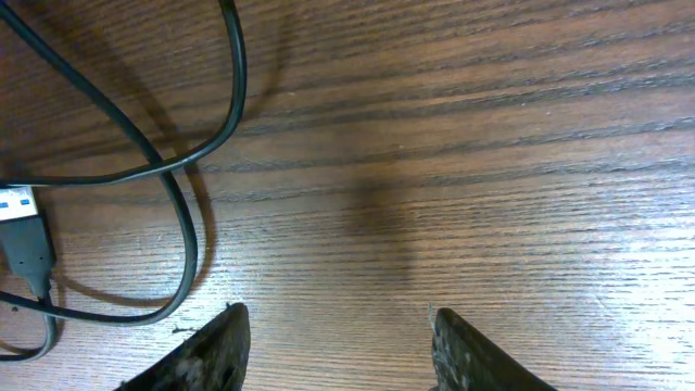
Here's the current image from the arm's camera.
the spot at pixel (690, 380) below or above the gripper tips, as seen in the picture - Below.
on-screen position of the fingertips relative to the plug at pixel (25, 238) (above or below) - Below.
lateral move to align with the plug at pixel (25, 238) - 13.3 cm to the left.
